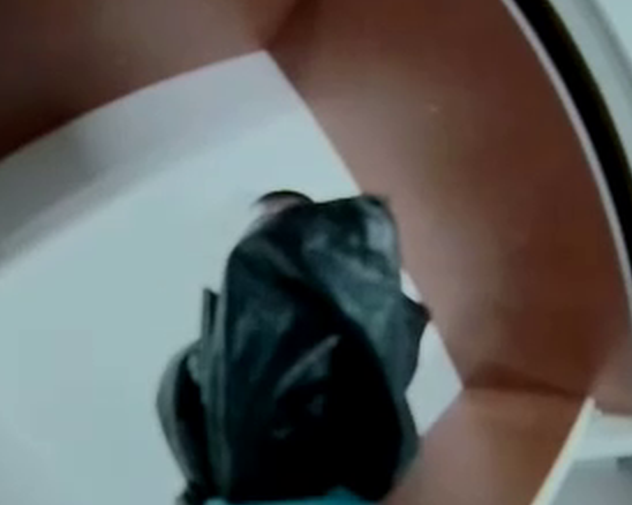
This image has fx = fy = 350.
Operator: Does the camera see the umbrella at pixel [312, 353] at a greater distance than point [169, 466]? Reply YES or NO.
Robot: NO.
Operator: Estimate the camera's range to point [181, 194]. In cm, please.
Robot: 17.5
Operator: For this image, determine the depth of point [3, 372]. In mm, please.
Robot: 116
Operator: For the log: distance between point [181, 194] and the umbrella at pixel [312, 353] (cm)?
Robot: 12.8
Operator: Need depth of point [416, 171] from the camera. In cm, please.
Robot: 19.2
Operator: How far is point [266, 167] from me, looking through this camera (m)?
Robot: 0.200
